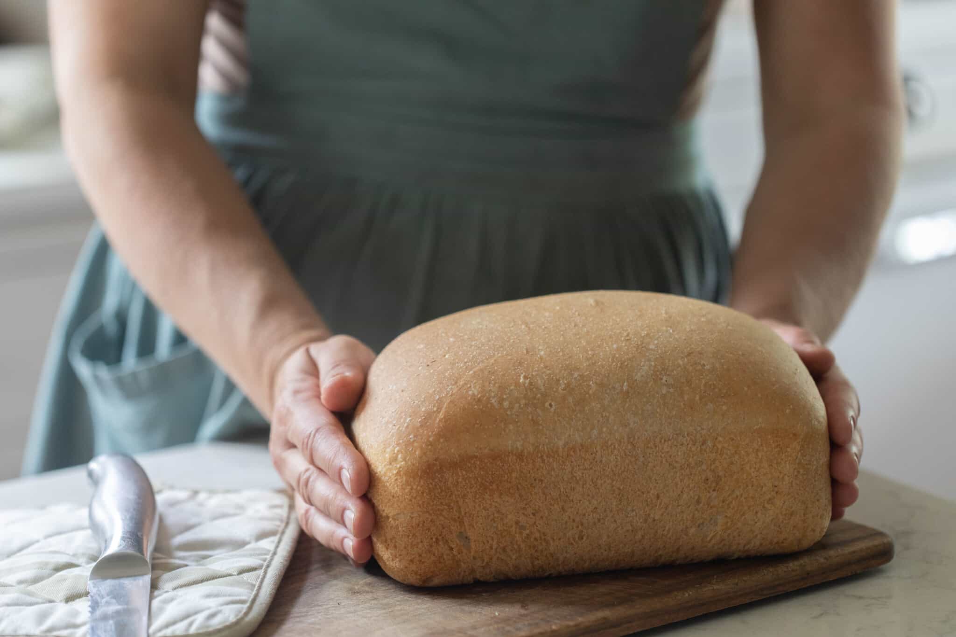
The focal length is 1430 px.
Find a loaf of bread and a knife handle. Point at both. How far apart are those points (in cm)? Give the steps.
Loaf of bread: at (588, 440), depth ≈ 64.0 cm
Knife handle: at (122, 515), depth ≈ 66.3 cm
Offset across the image ≈ 21.7 cm
Depth offset = 66.3 - 64.0 = 2.3 cm
Distance = √(offset across the image² + depth offset²) = √(21.7² + 2.3²) = 21.8 cm
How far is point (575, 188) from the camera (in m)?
0.943
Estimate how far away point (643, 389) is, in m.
0.644
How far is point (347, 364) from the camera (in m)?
0.691
